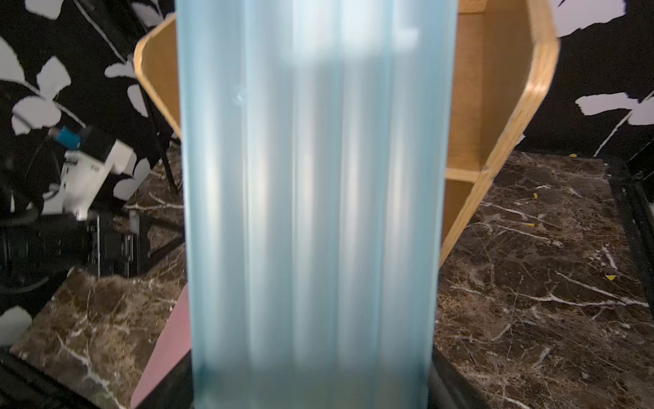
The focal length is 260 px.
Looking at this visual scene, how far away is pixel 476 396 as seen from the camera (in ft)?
0.226

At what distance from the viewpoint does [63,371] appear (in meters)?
0.457

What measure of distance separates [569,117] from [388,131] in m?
0.707

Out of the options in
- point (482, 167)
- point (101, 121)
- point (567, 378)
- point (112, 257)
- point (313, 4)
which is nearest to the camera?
point (313, 4)

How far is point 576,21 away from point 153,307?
2.943 ft

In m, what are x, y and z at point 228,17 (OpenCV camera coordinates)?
(-0.022, -0.038, 0.055)

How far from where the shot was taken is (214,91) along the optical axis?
56 millimetres

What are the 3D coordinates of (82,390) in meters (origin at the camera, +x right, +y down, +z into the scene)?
(-0.451, 0.319, 0.437)

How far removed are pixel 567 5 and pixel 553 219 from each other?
0.335 metres

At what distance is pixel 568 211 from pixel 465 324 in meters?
0.305

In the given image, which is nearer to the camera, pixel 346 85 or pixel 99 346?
pixel 346 85

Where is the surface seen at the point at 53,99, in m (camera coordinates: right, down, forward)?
(-0.612, -0.220, 0.528)

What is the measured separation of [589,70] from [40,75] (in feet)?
3.527

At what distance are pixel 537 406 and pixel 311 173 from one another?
50.9cm

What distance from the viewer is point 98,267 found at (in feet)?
0.807

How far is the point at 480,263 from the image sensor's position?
1.605 ft

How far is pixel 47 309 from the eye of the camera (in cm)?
53.0

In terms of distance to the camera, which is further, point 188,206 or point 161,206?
point 161,206

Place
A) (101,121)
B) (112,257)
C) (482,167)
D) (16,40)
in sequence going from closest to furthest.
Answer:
1. (482,167)
2. (112,257)
3. (16,40)
4. (101,121)

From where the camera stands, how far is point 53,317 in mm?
517

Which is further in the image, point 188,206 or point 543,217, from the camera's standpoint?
point 543,217

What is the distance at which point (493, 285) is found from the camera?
18.38 inches

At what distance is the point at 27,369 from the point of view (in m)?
0.449
